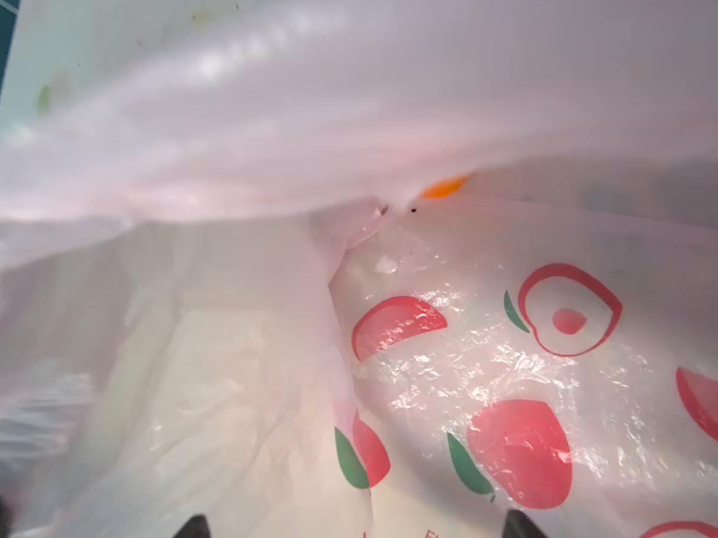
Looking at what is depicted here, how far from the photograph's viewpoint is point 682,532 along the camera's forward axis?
194 mm

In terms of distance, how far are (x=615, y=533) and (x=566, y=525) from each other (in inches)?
0.86

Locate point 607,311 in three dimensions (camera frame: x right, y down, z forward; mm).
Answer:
(130, 22, 217)

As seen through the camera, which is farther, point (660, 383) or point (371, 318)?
point (371, 318)

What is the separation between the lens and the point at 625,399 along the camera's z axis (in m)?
0.21

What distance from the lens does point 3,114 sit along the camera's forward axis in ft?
1.50

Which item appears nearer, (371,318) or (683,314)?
(683,314)

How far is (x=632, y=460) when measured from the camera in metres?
0.20

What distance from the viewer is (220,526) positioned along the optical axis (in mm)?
260

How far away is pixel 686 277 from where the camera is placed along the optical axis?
0.21m

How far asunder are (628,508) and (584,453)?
1.17 inches

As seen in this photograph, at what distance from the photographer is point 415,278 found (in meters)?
0.25

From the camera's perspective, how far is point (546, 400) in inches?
8.75

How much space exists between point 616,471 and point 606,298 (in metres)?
0.08

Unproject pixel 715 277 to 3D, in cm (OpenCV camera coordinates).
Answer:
(17.2, 0.4, 20.3)

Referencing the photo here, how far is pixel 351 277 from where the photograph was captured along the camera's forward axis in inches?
10.61

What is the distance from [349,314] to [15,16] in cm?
58.4

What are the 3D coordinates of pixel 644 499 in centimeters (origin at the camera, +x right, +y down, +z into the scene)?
(14.2, 10.7, 20.1)

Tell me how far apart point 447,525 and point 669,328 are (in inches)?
6.05

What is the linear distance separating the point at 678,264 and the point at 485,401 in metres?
0.12
